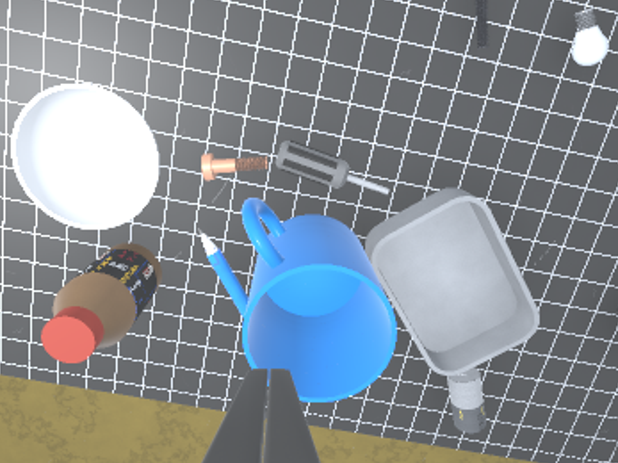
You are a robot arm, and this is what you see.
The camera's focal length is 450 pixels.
estimated depth of the marker located at (225, 273) (centimeters):
35
viewer distance to the bottle located at (102, 303) (centimeters):
27
viewer distance to the tray located at (453, 280) (centimeters):
36
the screwdriver located at (317, 166) depth (from camera) (centimeters):
32
real distance the marker located at (225, 273) to the bowl located at (84, 155) (centimeters):
13
the bolt located at (230, 164) distance to camera (centimeters):
32
the mug located at (316, 307) camera distance (centimeters):
37
real distance the screwdriver located at (317, 166) to the tray located at (453, 280) (centimeters):
15
